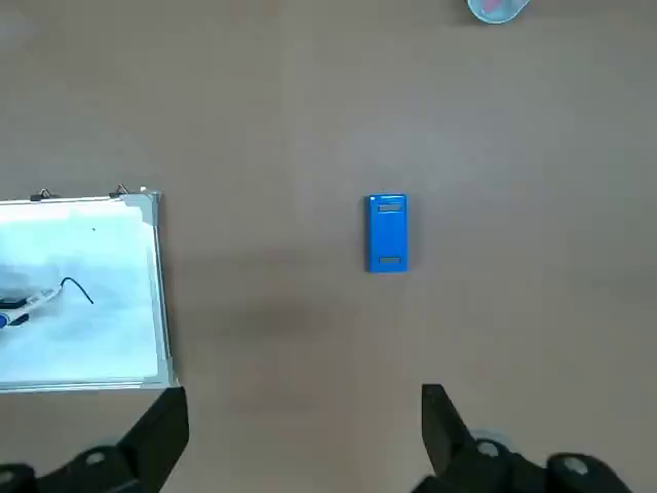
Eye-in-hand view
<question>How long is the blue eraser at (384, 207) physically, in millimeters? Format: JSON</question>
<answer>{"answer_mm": 106}</answer>
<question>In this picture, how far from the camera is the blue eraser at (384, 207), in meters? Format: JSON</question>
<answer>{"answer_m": 0.546}</answer>
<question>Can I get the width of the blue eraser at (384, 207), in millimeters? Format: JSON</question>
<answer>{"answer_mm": 54}</answer>
